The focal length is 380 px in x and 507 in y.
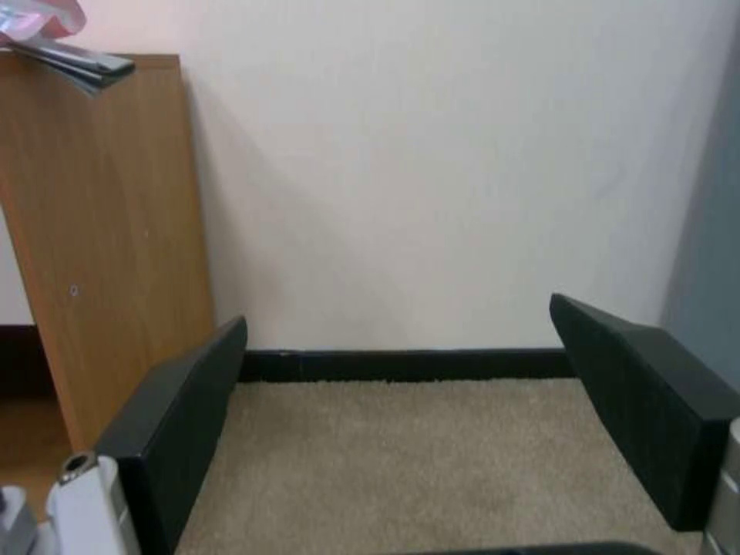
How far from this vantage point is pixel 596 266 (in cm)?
69.4

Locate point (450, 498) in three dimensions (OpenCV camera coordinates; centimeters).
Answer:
(11.9, 24.6, 55.7)

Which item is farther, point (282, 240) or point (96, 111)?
point (282, 240)

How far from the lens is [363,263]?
68.6 centimetres

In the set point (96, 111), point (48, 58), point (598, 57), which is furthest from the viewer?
point (598, 57)

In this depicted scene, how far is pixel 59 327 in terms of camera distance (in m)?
0.336

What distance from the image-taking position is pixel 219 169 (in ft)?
2.069

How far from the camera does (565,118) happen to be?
2.012 feet

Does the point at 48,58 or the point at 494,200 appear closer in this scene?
the point at 48,58

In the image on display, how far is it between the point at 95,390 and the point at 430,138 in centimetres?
52.0

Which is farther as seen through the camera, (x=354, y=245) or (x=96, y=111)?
(x=354, y=245)

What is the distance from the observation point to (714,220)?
59.3cm

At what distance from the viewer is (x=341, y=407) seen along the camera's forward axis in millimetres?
699

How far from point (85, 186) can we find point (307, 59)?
34.1cm

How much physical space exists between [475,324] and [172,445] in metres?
0.689

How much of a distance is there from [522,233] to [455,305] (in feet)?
0.508

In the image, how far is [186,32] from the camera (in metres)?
0.568

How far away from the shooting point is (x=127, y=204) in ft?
1.407

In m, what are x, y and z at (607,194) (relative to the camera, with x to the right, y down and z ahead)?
(0.415, -0.110, 0.653)

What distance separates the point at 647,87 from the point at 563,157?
0.486 feet

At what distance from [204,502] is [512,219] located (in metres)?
0.606

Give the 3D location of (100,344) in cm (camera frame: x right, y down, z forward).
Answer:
(-28.1, 5.2, 38.7)

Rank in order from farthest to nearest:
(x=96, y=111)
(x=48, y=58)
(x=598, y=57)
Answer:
(x=598, y=57)
(x=96, y=111)
(x=48, y=58)
